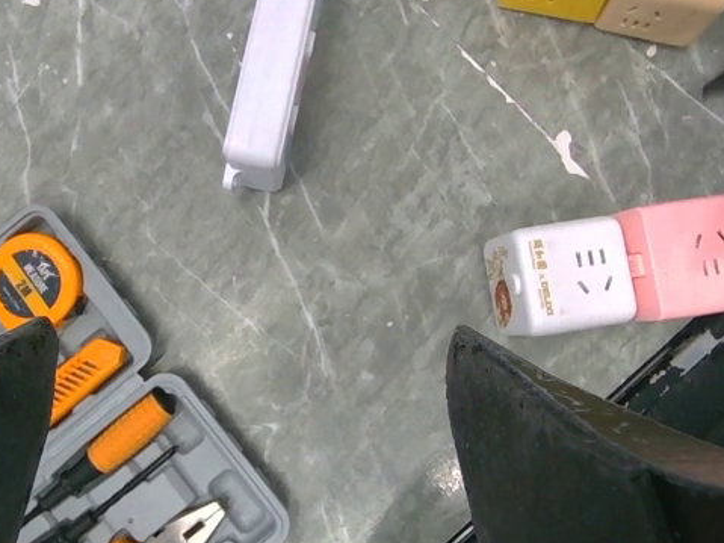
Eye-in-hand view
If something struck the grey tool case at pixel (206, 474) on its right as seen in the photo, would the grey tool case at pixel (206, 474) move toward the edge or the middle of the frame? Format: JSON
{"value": "the edge"}
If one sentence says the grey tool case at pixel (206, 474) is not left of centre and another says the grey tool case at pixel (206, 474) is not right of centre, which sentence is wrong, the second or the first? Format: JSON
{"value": "the first"}
